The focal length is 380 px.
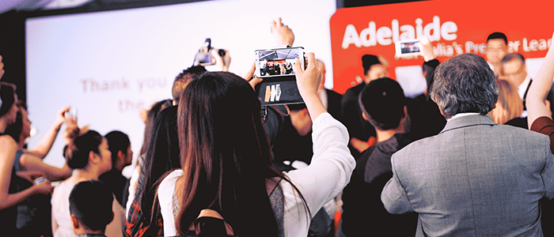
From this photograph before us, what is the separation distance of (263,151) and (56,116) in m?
2.93

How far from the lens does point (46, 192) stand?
2953mm

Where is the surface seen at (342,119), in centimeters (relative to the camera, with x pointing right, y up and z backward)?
(48, -1, -281)

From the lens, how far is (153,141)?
1480mm

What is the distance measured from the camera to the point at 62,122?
10.4 ft

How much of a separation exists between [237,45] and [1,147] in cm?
183

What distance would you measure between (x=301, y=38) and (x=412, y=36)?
806 mm

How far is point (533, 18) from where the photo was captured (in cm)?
254

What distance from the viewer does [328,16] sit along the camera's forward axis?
2893 mm

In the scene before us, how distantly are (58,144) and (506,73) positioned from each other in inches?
138

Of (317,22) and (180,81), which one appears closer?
(180,81)

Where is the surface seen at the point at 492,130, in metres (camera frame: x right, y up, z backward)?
(0.77, -0.04, -1.36)

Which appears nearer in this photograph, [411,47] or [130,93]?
[411,47]

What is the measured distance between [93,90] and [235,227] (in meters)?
2.76

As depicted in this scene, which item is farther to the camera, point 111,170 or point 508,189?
point 111,170

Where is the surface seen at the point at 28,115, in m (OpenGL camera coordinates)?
(-2.14, 0.02, -3.27)

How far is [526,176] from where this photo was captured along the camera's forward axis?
1312 mm

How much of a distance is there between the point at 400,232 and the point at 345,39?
1400 millimetres

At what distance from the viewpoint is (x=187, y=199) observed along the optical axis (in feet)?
2.95

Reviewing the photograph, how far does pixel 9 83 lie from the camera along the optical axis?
3078 millimetres

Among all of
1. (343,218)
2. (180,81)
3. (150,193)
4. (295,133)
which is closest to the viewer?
(150,193)

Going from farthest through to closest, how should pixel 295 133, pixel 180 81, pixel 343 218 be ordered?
pixel 295 133 > pixel 343 218 > pixel 180 81

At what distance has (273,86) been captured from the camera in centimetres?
138
